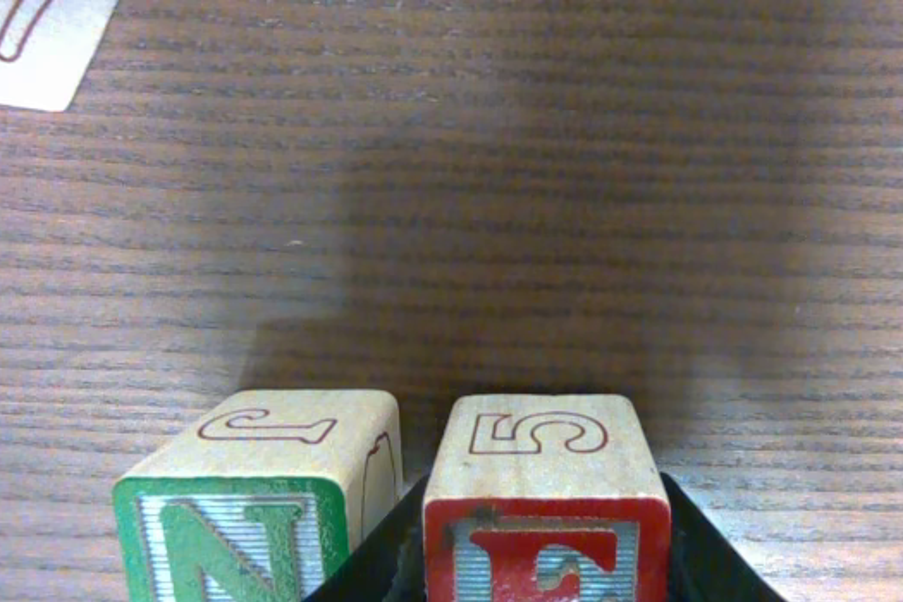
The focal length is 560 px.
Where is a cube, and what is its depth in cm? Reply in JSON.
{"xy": [549, 523], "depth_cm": 6.7}
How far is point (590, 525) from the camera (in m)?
0.067
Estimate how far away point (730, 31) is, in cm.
8.6
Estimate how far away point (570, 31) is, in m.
0.086
